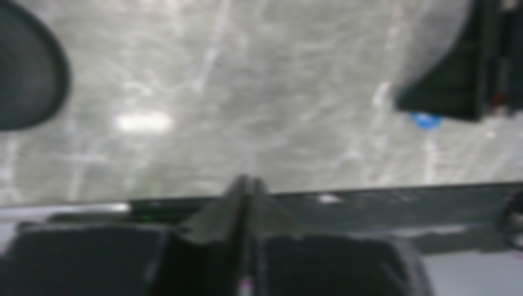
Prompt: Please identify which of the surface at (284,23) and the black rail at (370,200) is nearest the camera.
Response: surface at (284,23)

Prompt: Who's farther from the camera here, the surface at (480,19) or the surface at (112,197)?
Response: surface at (112,197)

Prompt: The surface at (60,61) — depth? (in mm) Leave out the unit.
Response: 222

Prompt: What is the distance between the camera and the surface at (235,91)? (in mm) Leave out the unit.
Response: 265

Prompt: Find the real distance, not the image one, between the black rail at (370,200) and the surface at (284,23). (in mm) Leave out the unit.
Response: 243

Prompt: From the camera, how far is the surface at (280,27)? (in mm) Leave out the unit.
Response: 250

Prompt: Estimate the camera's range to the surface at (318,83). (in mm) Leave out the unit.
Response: 277

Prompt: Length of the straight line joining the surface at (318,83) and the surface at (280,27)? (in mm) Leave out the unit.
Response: 69

